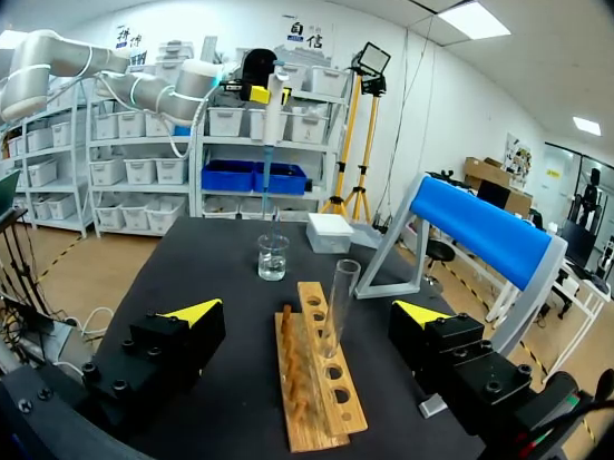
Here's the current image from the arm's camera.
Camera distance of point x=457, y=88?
~224.9 cm
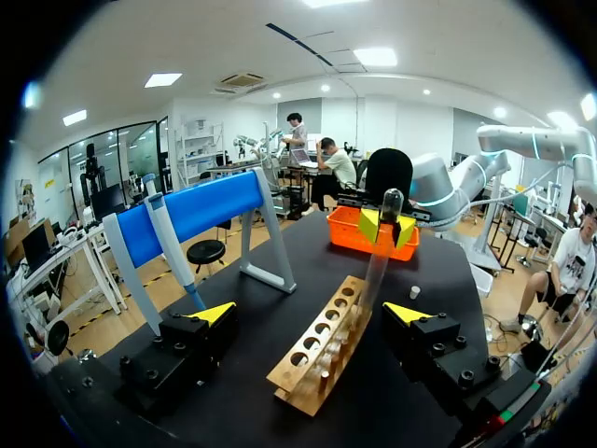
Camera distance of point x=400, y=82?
~276.6 cm
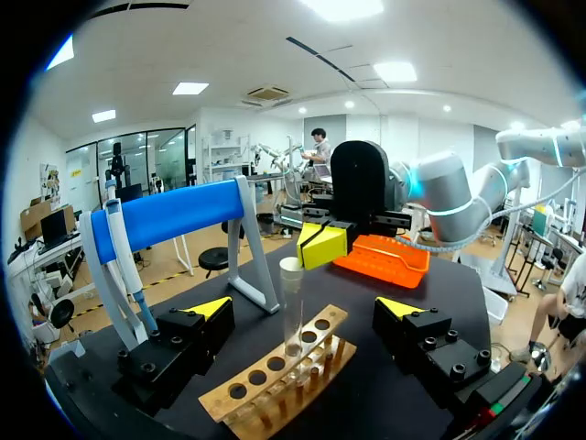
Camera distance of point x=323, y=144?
~314.4 cm
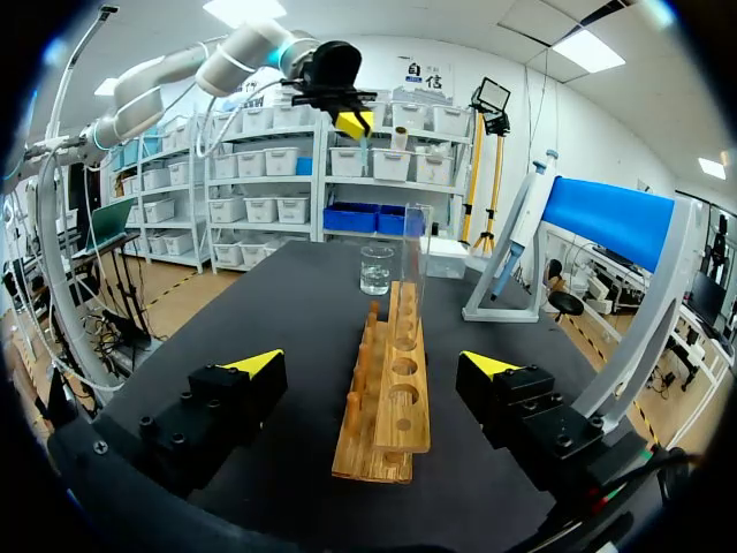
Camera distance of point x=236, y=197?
~201.2 cm
